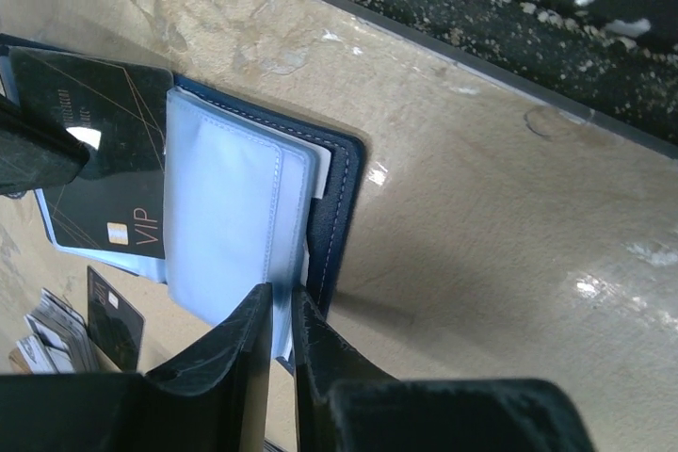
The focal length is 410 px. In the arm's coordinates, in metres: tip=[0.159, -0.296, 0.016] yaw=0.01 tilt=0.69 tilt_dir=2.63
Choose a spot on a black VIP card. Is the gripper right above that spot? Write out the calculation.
Black VIP card: at (116, 320)
Spot straight below the gripper: (297, 283)
Gap right in the picture ≈ -0.141 m
Gap up in the picture ≈ -0.090 m
Picture right, in the arm's axes = (cos(yaw), sin(yaw)) = (cos(0.01), sin(0.01)) = (1.000, 0.010)
Picture up, in the arm's axes = (-sin(yaw), cos(yaw)) = (-0.010, 1.000)
Move = gap right × picture right + gap up × picture up = -0.141 × (1.000, 0.010) + (-0.090) × (-0.010, 1.000) = (-0.140, -0.091) m
New position = tip + move = (0.159, -0.296) + (-0.140, -0.091) = (0.019, -0.387) m
Distance to move = √((-0.140)² + (-0.091)²) = 0.167 m
Lined up (within 0.02 m)? 0.167 ≥ 0.02, so no
